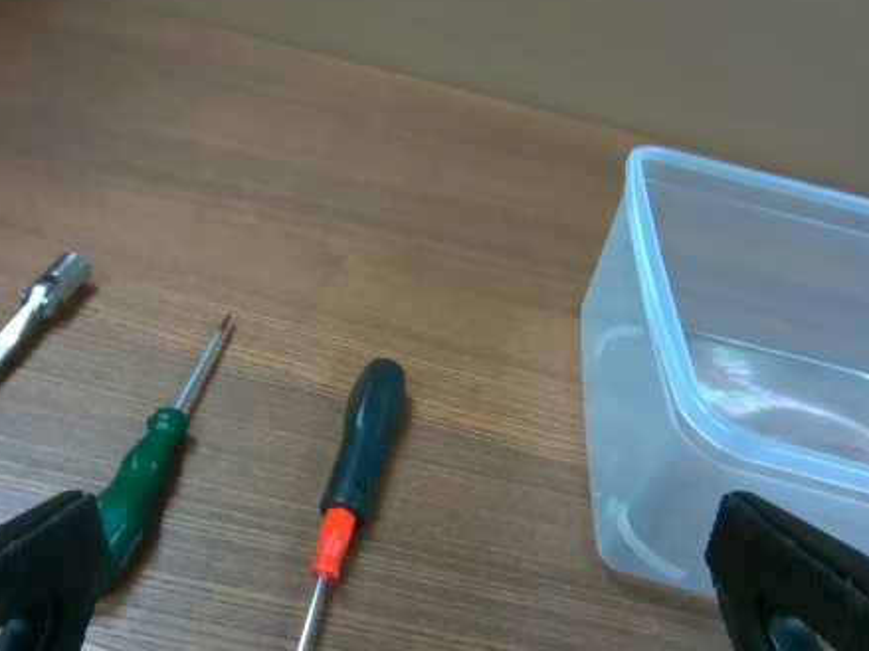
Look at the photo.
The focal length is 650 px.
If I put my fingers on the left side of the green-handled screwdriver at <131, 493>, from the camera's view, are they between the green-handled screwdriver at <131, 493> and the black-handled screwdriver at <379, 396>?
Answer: no
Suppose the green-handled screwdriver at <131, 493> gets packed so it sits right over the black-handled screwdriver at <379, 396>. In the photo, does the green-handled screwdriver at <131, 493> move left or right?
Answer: right
